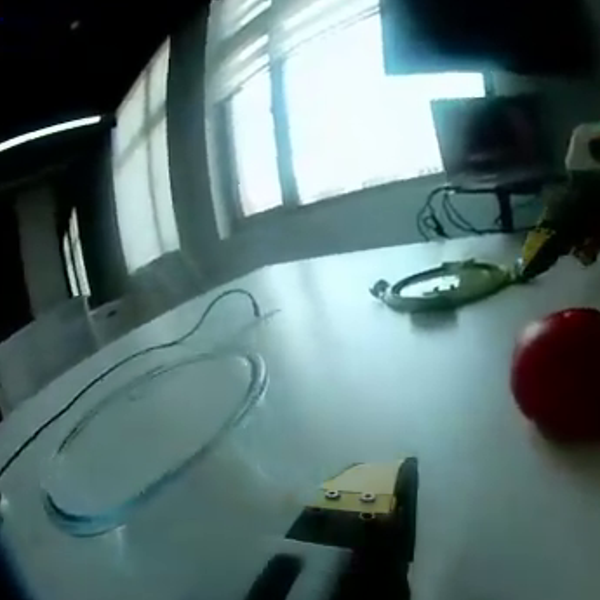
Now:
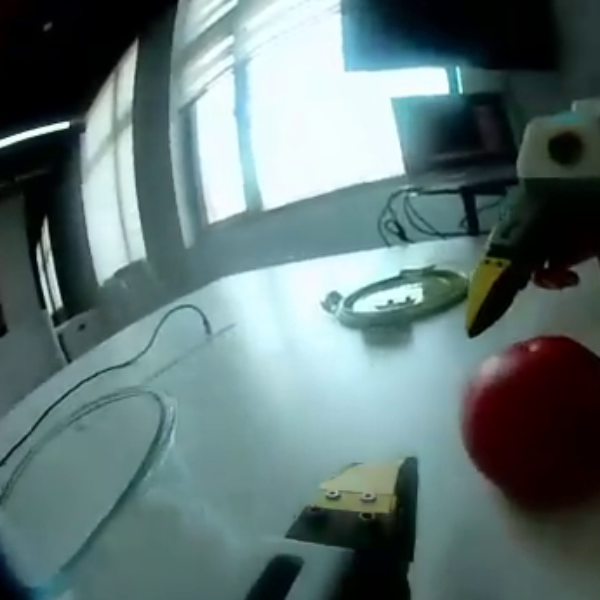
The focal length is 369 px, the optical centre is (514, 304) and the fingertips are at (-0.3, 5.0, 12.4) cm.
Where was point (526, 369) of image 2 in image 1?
[561, 332]
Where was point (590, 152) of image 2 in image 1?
out of view
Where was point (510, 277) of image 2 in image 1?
[554, 244]
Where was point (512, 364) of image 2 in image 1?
[549, 328]
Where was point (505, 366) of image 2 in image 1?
[543, 329]
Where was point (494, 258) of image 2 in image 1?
[543, 228]
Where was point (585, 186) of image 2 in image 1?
out of view
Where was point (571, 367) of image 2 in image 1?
[596, 329]
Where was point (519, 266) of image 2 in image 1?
[561, 239]
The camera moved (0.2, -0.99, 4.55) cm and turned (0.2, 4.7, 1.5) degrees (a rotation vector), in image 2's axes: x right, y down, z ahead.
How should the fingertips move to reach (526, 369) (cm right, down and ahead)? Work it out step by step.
Match in image 1: (561, 332)
Lens distortion: small
Corrected for the turn = (561, 332) rotated by (-0.2, -4.7, -1.5) degrees = (531, 332)
Shift in y = 332 - 369 = -37 px
Pixels from centre = 332 - 304 = 28 px
Depth = (focal length * move down - pixels from centre * move ahead) / shift = (369 * (-0.99) - 28 * 4.55) / (-37) = (-365.31 - 127.4) / (-37) = -492.71 / (-37) = 13.3 cm
Right of the camera = (x - centre x) * depth / focal length = (526 - 514) * 13.3 / 369 = 0.4 cm
Down from the camera = (y - centre y) * depth / focal length = (369 - 304) * 13.3 / 369 = 2.3 cm
From the fingertips = (right, down, depth) - fingertips = (0.4, 2.3, 13.3) - (-0.3, 5.0, 12.4) = (0.7, -2.7, 0.9) cm
Between the fingers? no
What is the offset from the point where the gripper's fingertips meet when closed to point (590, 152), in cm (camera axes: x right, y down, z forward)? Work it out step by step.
Match in image 1: out of view, so can't triangulate
Depth by eye ~ 23.3 cm
Right of the camera ~ 5.2 cm
Down from the camera ~ -10.4 cm
From the fingertips = (right, down, depth) - fingertips = (5.2, -10.4, 23.3) - (-0.3, 5.0, 12.4) = (5.5, -15.4, 10.9) cm
Between the fingers? no
